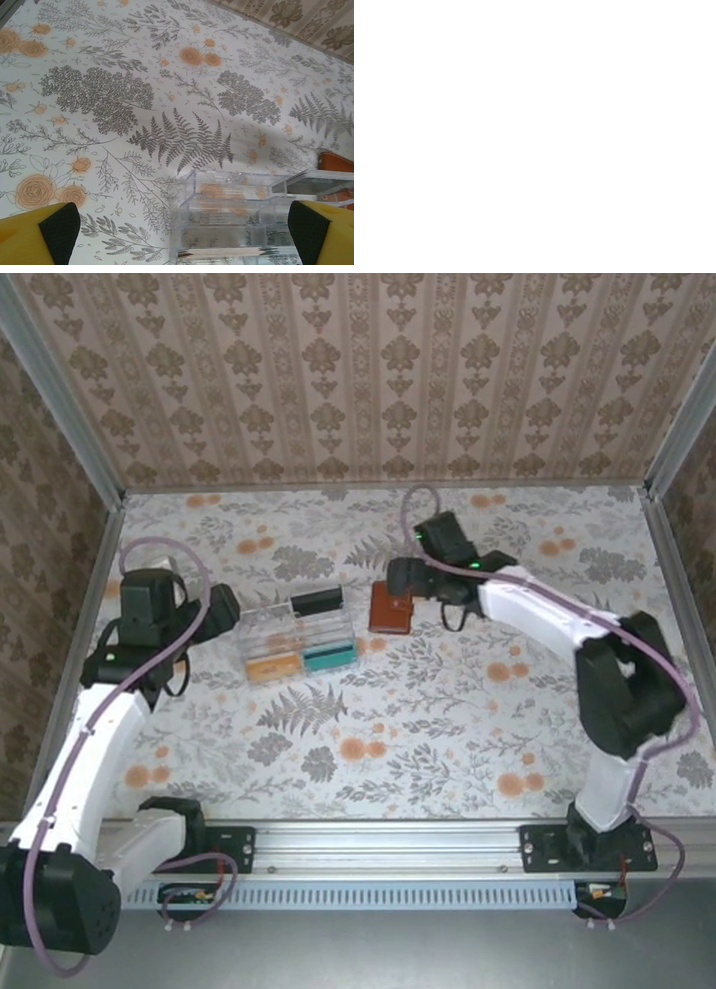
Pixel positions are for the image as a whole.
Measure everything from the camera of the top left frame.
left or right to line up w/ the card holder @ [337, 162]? right
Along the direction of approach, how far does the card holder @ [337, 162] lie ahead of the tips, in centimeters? 22.8
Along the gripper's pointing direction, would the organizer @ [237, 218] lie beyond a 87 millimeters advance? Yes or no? Yes
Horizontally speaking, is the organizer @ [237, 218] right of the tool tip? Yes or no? Yes
